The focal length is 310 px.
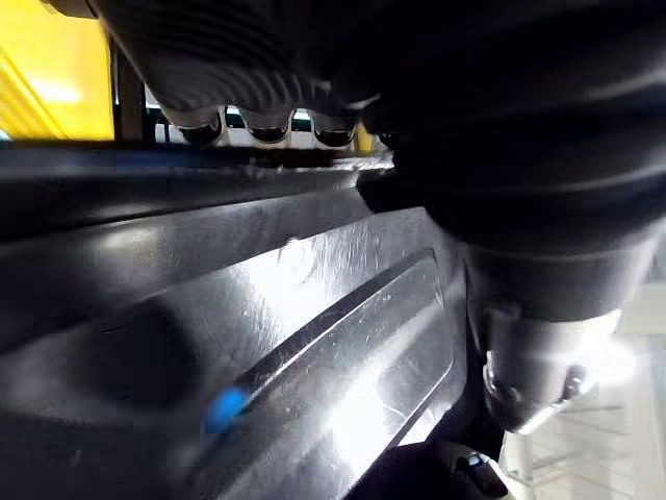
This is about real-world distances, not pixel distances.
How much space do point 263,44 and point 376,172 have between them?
71 millimetres

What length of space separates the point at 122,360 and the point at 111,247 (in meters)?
0.039

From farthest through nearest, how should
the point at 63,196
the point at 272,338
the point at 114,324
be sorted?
the point at 272,338, the point at 114,324, the point at 63,196

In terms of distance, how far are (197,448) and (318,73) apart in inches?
5.52

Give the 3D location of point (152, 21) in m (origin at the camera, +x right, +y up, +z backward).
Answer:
(-0.040, 0.050, -0.065)

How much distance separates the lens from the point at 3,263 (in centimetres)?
7.1

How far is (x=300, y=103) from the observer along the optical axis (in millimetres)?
92

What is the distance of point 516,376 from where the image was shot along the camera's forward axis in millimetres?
112

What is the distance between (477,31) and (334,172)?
0.274ft

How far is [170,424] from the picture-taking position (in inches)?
4.47

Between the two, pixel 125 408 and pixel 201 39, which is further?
pixel 125 408

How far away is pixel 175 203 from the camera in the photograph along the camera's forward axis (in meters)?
0.108

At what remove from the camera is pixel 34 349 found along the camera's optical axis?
0.099m

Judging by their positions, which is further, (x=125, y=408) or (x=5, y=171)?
(x=125, y=408)

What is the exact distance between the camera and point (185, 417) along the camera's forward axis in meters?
0.117

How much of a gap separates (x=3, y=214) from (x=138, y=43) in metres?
0.049

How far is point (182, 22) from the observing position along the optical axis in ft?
0.222

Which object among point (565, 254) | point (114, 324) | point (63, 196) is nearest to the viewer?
point (565, 254)

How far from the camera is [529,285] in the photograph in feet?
0.252

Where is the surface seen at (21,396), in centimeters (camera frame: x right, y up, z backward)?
(-10.0, -4.2, -9.7)

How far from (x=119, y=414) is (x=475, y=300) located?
12.2 cm

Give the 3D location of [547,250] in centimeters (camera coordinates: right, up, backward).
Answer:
(4.0, 0.2, -6.0)

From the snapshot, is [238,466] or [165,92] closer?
[165,92]
